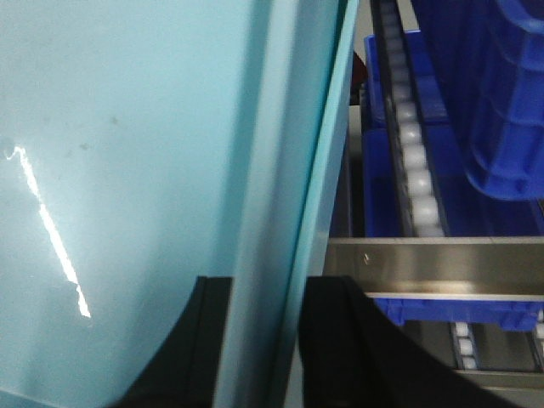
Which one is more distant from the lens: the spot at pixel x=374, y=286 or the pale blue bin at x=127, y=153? The spot at pixel x=374, y=286 is further away.
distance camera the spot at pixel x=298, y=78 11.2 cm.
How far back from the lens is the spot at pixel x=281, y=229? I'd say 11.3 cm.
